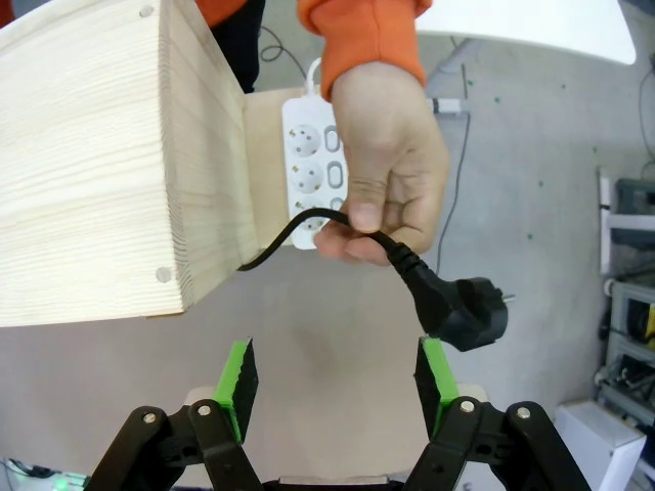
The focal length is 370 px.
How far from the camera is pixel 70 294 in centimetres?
16.3

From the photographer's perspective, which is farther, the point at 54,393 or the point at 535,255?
the point at 535,255

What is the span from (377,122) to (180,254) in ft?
0.430

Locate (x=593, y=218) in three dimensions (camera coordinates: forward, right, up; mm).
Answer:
(1496, 1310, 172)

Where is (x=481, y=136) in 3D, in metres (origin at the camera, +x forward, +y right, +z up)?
(1.430, 0.652, 0.496)

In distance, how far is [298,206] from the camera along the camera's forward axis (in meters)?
0.413

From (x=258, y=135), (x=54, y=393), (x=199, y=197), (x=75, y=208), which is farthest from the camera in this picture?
(x=54, y=393)

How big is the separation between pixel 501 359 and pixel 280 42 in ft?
5.548

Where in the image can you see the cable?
(288, 230)

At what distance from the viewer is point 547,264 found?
1.497 metres

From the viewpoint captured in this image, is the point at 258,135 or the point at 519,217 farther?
the point at 519,217

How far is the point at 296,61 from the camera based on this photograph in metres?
1.361

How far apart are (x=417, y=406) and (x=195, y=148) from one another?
19.90 inches

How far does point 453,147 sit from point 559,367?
1209 mm

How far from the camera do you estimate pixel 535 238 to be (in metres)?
1.483

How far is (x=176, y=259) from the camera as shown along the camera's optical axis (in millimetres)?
168

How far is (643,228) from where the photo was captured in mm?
1208

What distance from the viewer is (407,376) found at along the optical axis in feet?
1.771
